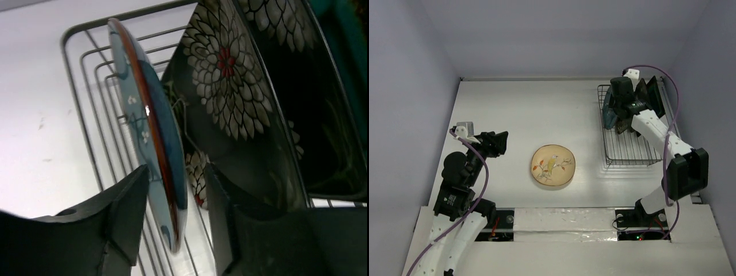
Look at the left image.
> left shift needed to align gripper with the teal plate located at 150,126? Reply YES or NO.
YES
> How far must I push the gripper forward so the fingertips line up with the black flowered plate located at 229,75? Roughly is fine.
0.09 meters
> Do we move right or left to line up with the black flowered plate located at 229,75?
right
